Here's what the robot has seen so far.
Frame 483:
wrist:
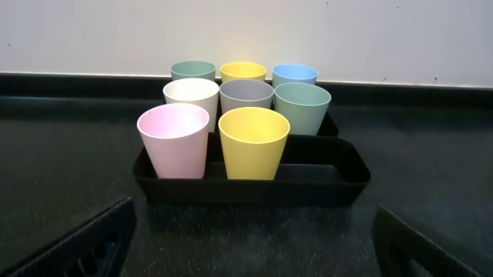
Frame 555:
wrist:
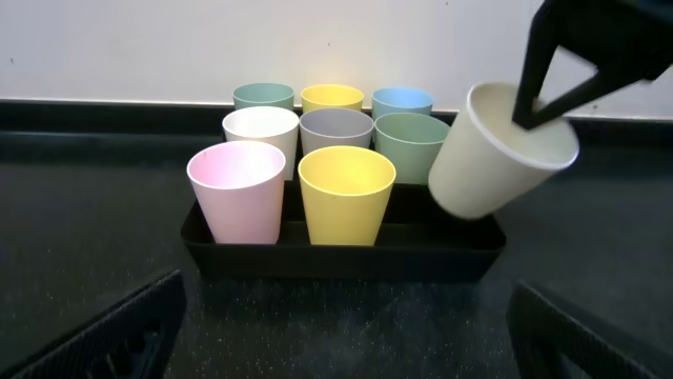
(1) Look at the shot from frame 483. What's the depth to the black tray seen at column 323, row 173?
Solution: The camera is 12.9 inches from the black tray seen at column 323, row 173.
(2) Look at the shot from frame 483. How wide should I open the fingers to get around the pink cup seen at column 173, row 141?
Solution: I'd put it at 2.6 inches.
